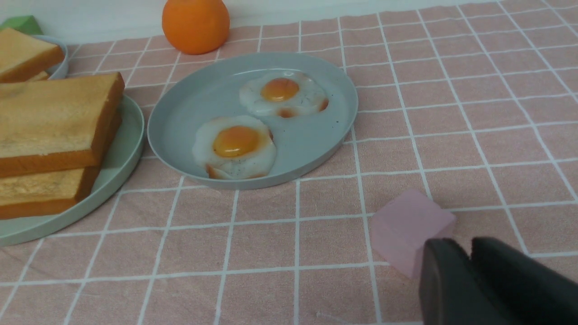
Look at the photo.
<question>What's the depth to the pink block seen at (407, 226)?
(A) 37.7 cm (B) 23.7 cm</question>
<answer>B</answer>
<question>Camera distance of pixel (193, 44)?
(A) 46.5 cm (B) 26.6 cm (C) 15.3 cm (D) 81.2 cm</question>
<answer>A</answer>
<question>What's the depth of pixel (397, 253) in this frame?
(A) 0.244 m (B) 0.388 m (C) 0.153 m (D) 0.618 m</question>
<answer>A</answer>
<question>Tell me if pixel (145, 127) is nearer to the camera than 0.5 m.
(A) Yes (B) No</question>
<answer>A</answer>
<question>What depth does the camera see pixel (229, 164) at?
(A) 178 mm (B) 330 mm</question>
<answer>B</answer>
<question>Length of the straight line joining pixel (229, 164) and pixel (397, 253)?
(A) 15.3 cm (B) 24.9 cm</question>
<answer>A</answer>
